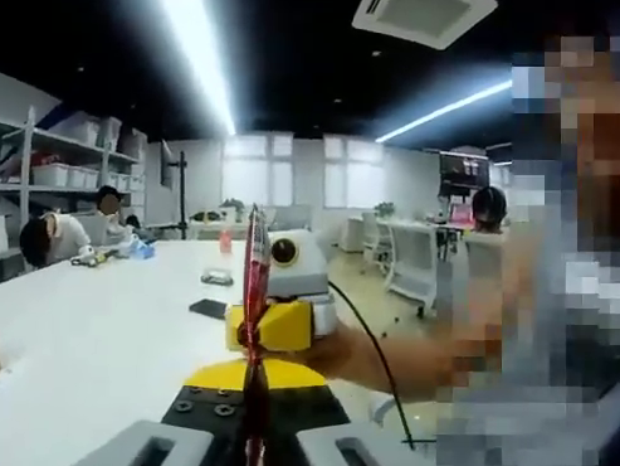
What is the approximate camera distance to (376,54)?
2.32m

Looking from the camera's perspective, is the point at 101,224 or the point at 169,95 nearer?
the point at 101,224

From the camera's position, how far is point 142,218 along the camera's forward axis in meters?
3.99

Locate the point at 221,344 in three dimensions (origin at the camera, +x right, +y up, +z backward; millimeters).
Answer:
(-169, -224, -476)

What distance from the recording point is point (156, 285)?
2.562ft

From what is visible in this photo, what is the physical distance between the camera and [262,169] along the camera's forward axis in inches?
196.15

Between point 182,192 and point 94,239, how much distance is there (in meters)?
0.86

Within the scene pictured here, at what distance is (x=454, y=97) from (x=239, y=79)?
117.93 inches

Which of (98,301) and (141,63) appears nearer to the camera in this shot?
(98,301)

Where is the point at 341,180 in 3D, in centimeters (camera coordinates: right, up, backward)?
(63.8, 102.6, -518.9)

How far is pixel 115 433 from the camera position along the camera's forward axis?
0.19m

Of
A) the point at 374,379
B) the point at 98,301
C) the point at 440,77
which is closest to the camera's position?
the point at 374,379

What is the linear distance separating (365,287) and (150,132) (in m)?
4.79

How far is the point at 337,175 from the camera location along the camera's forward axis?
517.7 cm

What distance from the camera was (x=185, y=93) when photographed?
3116 millimetres

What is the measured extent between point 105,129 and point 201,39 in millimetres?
1945

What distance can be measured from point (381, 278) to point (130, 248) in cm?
321.4

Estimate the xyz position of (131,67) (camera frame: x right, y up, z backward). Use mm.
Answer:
(-1910, 1917, -2054)

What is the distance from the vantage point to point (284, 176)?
5047 mm

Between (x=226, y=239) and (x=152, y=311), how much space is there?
2.798 ft

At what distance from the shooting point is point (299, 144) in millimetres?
5063

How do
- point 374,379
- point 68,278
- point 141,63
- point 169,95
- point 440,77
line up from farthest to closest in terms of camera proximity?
1. point 169,95
2. point 440,77
3. point 141,63
4. point 68,278
5. point 374,379

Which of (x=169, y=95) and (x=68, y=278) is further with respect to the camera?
(x=169, y=95)
